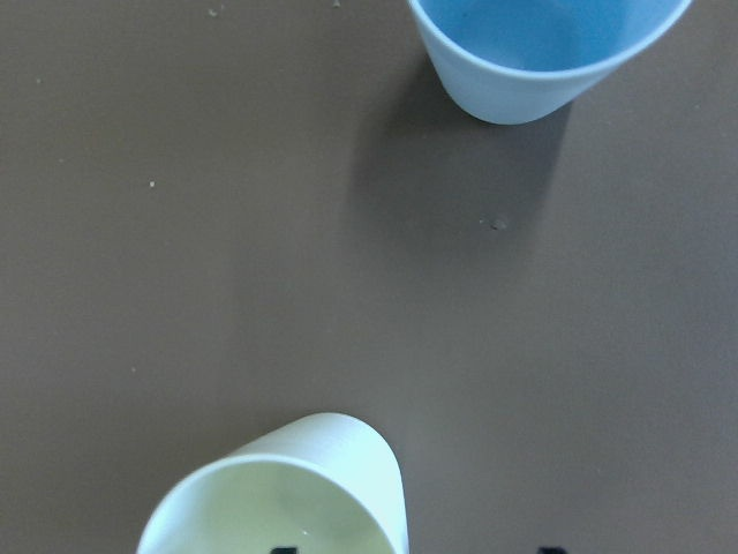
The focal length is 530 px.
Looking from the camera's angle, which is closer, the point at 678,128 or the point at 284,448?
the point at 284,448

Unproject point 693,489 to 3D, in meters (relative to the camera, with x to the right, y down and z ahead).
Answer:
(0.122, 0.081, 0.200)

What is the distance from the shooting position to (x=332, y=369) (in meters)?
0.220

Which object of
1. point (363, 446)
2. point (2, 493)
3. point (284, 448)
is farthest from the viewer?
point (2, 493)

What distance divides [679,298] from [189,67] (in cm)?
21.8

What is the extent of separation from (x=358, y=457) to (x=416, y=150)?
11.9 centimetres

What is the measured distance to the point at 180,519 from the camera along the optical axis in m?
0.159

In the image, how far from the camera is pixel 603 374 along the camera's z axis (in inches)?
8.06

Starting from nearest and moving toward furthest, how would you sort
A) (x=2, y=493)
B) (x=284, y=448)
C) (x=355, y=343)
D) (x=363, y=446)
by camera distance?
(x=284, y=448) → (x=363, y=446) → (x=355, y=343) → (x=2, y=493)

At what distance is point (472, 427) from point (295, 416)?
0.238 ft

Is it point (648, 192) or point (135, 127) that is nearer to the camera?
point (648, 192)

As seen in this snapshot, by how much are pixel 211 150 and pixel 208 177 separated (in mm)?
11

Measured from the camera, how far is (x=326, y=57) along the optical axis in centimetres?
21.9

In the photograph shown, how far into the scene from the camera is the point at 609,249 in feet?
0.669

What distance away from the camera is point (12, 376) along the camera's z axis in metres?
0.242

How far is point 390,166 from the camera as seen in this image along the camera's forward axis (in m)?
0.216

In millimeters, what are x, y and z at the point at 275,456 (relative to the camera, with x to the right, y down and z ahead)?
(-28, 53, 155)

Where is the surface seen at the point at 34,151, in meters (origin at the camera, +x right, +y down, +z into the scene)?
(-0.151, -0.055, 0.239)

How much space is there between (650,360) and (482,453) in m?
0.073

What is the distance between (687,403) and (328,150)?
0.170 m

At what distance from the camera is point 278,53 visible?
0.222m

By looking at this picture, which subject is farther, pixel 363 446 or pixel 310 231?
pixel 310 231

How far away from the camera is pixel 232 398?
0.227m
